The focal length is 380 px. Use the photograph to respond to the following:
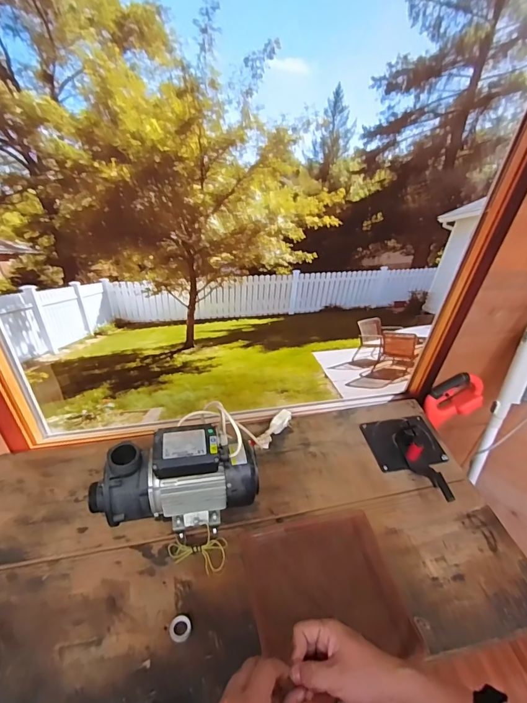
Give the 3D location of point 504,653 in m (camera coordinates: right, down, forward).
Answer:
(0.824, 1.032, 1.300)

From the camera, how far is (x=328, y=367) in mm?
1019

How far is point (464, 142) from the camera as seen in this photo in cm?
70.8

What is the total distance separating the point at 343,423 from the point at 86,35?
37.79 inches

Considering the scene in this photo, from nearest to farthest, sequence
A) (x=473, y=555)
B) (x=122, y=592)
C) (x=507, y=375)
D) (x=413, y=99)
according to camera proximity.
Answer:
(x=413, y=99) → (x=122, y=592) → (x=473, y=555) → (x=507, y=375)

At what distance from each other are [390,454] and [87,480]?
0.773 m

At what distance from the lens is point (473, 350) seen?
109.4 centimetres

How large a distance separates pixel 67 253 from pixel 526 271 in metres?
1.017

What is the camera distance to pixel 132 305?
2.551 feet

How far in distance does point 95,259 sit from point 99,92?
0.266 meters

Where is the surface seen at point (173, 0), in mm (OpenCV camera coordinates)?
(-119, -464, 503)

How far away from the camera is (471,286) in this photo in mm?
950

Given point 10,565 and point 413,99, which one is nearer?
point 413,99

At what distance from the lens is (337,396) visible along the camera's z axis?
109.4 centimetres

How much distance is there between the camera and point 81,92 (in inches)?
21.43

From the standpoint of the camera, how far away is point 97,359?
2.779 ft

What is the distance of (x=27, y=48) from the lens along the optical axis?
50.3cm

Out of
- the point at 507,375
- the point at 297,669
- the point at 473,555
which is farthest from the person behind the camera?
the point at 507,375

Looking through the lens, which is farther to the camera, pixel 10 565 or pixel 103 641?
pixel 10 565

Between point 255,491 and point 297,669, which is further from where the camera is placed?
point 255,491

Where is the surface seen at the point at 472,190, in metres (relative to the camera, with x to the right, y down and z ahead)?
(0.424, -0.327, 0.774)

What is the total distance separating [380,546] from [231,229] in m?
0.734

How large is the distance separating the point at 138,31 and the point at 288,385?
0.779m
